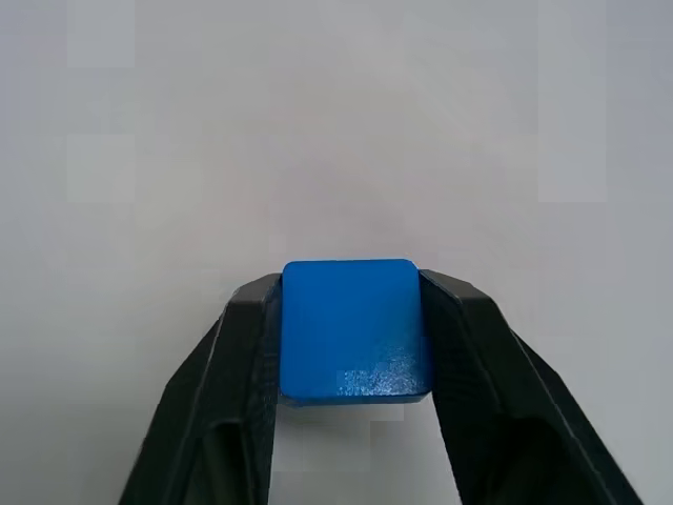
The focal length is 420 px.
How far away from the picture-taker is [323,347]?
8.7 cm

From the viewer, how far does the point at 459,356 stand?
0.069 metres

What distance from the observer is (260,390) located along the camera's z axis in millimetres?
66

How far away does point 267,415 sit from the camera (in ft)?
0.230

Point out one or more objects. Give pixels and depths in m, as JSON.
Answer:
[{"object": "small blue block", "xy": [351, 337], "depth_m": 0.087}]

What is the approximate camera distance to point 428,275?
8.9 cm

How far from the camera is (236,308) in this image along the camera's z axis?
0.072 metres

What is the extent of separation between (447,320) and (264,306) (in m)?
0.033

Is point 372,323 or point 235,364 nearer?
point 235,364

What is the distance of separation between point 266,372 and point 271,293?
0.016 m

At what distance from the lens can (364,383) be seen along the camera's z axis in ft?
0.277

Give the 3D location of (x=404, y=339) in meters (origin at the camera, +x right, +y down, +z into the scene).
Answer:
(0.015, 0.018, 0.087)

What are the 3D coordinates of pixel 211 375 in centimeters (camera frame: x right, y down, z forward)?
(-1.8, 1.8, 6.1)

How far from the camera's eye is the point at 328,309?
3.51 inches

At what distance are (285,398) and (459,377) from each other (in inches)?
1.40
